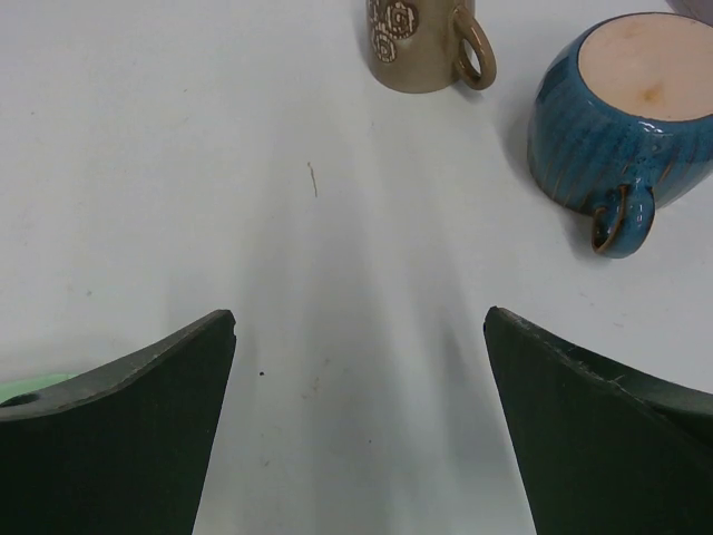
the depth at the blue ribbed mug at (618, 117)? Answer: 17.5 cm
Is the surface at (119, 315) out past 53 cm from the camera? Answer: No
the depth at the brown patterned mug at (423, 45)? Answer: 24.5 cm
